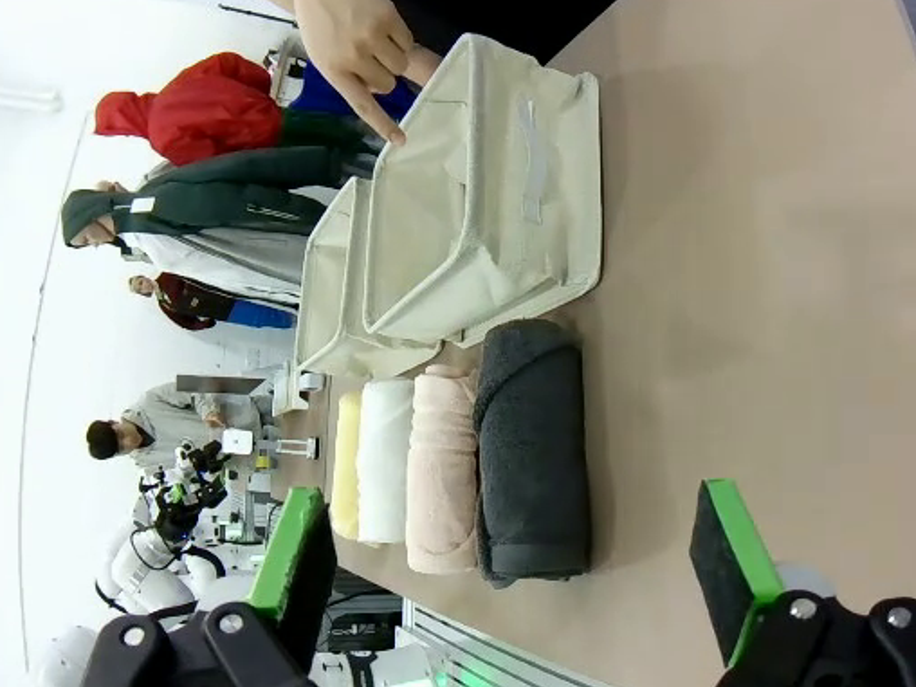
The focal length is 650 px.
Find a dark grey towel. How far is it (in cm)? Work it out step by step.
Position in the image: (529, 401)
Edge pixels: (528, 321), (535, 577)
Size in the image = sqrt((535 - 528)^2 + (577 - 321)^2) = 256 px
True size: about 19.9 cm
Distance = focal length * true size / size in the image = 650 * 19.9 / 256 = 50.5 cm
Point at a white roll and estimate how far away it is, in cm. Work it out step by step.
Position in the image: (384, 422)
Edge pixels: (378, 544), (388, 382)
Size in the image = sqrt((388 - 378)^2 + (544 - 382)^2) = 162 px
True size: about 20.3 cm
Distance = focal length * true size / size in the image = 650 * 20.3 / 162 = 81.5 cm
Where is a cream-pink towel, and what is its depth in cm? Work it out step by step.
Position in the image: (440, 464)
Edge pixels: (440, 573), (446, 369)
Size in the image = sqrt((446 - 440)^2 + (573 - 369)^2) = 204 px
True size: about 20.8 cm
Distance = focal length * true size / size in the image = 650 * 20.8 / 204 = 66.3 cm
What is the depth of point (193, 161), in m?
2.19
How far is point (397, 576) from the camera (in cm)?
86.0
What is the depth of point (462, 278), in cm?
52.6
